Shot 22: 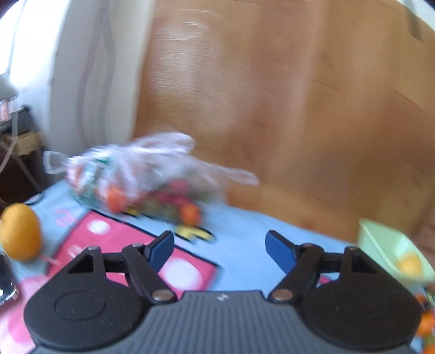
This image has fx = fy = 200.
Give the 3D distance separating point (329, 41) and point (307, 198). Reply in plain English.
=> The segment joining point (329, 41) and point (307, 198) has a length of 30.6 cm.
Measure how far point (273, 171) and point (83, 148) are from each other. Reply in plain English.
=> Measured point to point, point (273, 171) and point (83, 148) are 47.9 cm apart.
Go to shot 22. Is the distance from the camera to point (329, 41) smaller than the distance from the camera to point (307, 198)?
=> yes
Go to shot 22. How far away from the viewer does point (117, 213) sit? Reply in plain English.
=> Point (117, 213) sits 26.0 cm from the camera.
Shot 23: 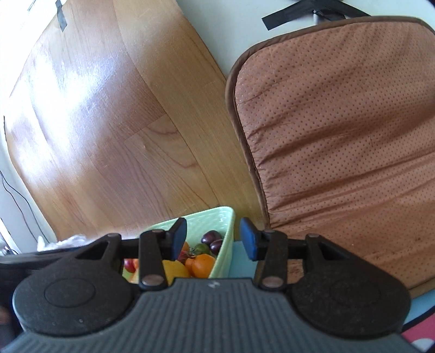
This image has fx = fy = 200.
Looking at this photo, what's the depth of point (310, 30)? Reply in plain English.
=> From where the picture was taken, point (310, 30) is about 16.3 cm away.
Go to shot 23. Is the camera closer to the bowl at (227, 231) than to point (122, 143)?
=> yes
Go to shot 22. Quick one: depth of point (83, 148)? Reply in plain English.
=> Relative to the camera, point (83, 148) sits at a depth of 43.9 cm.
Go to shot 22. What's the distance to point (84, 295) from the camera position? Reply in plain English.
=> From where the picture was taken, point (84, 295) is about 4.9 cm away.
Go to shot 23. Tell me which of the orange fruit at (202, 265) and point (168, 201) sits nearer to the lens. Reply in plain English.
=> Of the two, the orange fruit at (202, 265) and point (168, 201), the one nearest the camera is the orange fruit at (202, 265).
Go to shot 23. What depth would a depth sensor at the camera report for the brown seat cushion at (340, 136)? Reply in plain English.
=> The depth at the brown seat cushion at (340, 136) is 19.8 cm.
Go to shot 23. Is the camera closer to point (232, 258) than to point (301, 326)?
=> no
